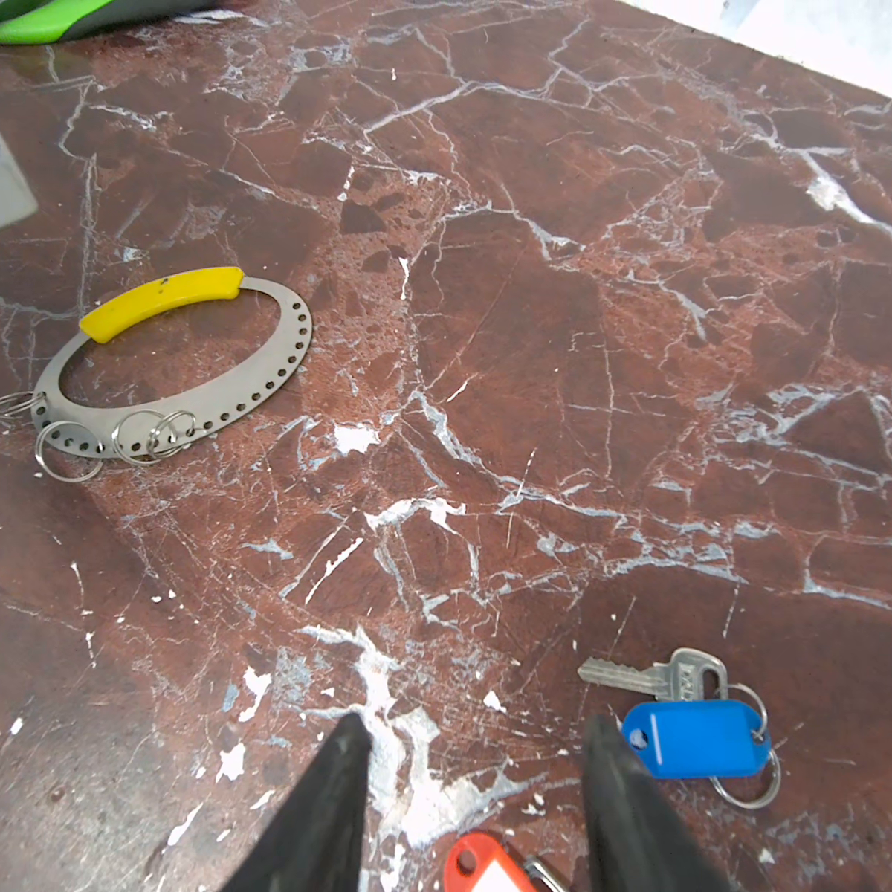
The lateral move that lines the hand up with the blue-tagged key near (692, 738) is 8 cm right.
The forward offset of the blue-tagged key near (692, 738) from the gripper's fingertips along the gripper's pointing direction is 5 cm.
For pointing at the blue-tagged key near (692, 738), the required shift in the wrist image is down.
